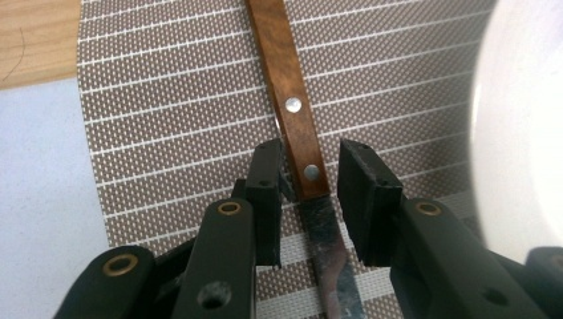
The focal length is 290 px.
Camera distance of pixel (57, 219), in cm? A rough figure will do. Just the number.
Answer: 11
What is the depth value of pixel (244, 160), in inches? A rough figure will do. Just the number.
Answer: 5
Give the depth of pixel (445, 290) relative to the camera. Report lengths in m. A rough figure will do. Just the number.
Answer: 0.05
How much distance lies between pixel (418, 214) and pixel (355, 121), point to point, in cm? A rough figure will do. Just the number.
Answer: 7
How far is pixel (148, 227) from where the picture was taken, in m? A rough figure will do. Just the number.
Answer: 0.11
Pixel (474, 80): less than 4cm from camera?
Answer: No.
